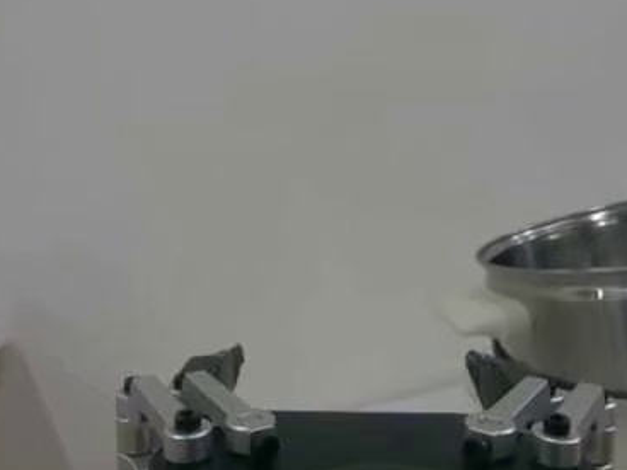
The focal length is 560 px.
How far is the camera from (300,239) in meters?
0.720

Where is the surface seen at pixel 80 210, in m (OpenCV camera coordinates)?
(-0.294, -0.032, 0.719)

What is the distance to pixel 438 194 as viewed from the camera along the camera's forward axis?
70.9cm

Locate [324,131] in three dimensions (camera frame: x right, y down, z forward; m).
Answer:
(0.015, -0.129, 0.699)

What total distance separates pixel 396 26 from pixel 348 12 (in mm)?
61

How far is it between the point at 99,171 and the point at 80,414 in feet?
1.061

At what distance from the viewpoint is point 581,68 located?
688 millimetres

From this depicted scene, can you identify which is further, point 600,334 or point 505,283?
point 505,283

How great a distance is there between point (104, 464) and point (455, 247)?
549 mm

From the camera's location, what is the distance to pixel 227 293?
732 millimetres

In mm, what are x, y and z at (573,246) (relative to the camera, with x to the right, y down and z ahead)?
(239, 10, 504)

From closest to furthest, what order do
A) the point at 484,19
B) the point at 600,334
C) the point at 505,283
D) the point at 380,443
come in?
the point at 380,443 < the point at 600,334 < the point at 505,283 < the point at 484,19

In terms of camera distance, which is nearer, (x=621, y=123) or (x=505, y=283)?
(x=505, y=283)

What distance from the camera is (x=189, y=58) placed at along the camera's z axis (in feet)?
2.260

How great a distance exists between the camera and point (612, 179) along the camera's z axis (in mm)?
706

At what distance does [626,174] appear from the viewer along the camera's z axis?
0.705 meters

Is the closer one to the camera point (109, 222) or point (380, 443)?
point (380, 443)

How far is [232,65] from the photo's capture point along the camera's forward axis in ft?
2.261

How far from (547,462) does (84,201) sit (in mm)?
678

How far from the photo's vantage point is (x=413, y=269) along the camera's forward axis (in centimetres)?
72.4

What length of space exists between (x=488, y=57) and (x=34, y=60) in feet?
1.838

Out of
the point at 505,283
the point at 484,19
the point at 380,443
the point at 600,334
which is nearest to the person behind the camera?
the point at 380,443

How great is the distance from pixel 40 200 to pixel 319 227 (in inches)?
13.97
